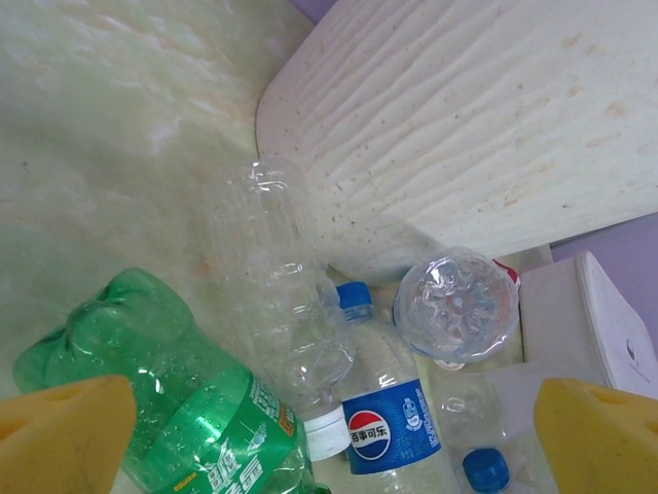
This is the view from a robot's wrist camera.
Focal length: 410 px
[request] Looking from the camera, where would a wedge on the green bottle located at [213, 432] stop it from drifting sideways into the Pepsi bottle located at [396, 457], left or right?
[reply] right
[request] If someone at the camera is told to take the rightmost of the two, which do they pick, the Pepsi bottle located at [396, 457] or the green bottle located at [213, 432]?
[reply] the Pepsi bottle
